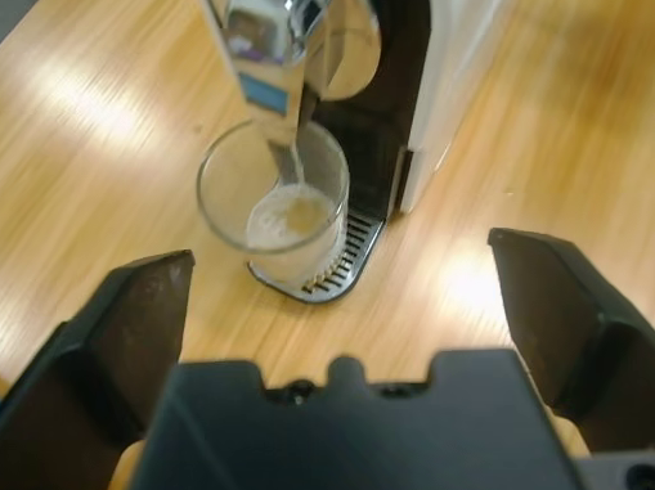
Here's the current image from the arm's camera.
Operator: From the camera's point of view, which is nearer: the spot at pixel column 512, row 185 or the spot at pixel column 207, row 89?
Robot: The spot at pixel column 512, row 185
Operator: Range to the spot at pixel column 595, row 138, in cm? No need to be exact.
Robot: 30 cm
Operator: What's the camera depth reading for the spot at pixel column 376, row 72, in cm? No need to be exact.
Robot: 15 cm
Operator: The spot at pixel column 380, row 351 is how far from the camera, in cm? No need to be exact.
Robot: 26 cm
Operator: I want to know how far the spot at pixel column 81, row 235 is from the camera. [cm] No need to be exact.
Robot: 30 cm
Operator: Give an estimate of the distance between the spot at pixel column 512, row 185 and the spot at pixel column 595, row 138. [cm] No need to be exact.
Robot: 8 cm
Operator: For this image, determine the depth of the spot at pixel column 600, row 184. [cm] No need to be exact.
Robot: 29 cm
